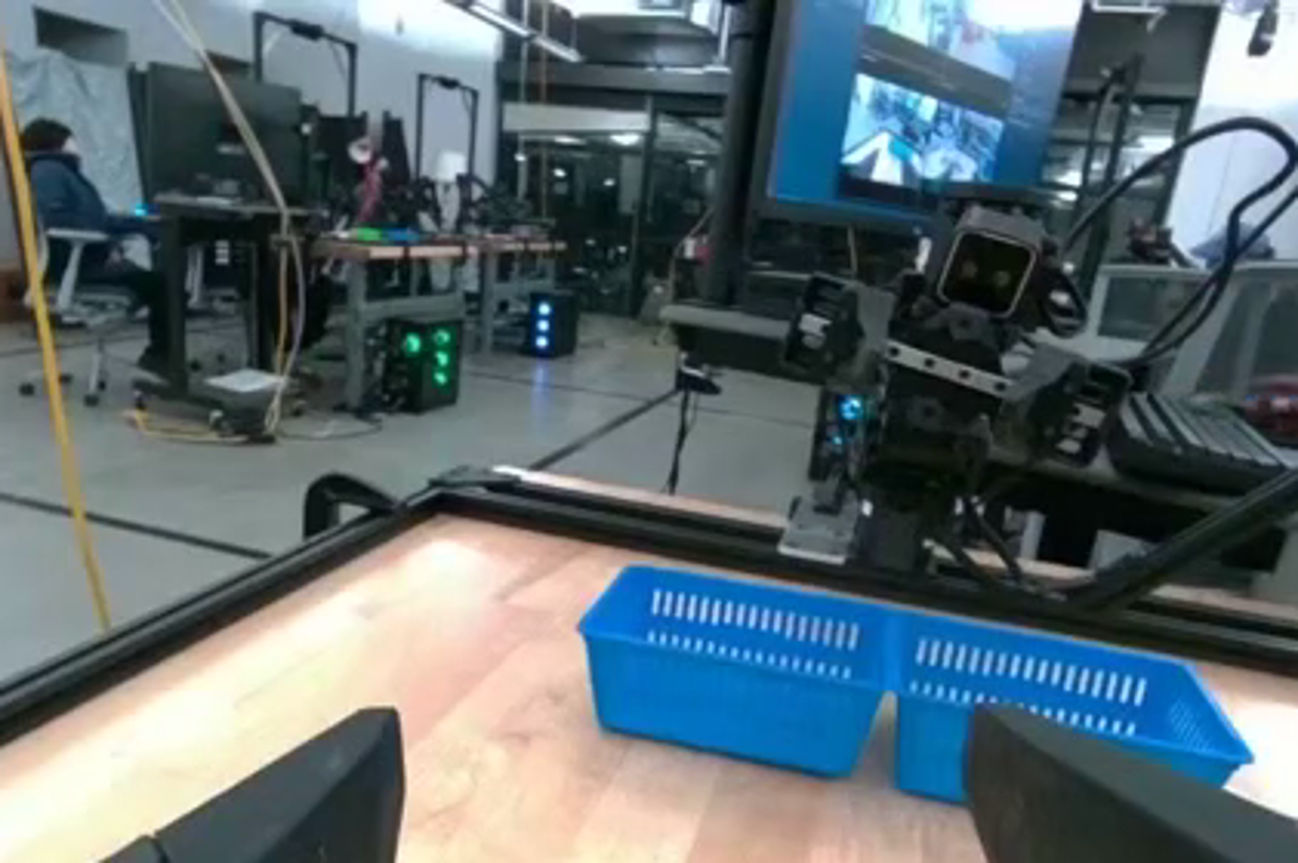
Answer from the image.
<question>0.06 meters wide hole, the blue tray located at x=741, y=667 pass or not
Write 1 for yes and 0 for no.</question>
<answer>0</answer>
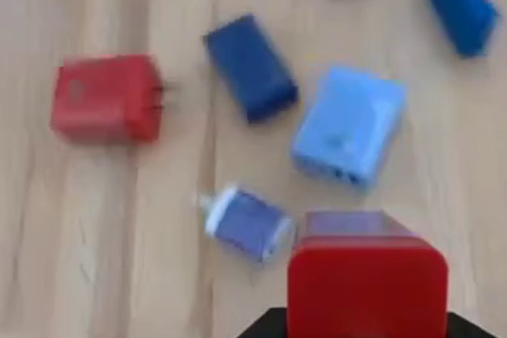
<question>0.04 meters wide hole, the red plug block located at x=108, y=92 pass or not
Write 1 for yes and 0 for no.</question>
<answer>0</answer>
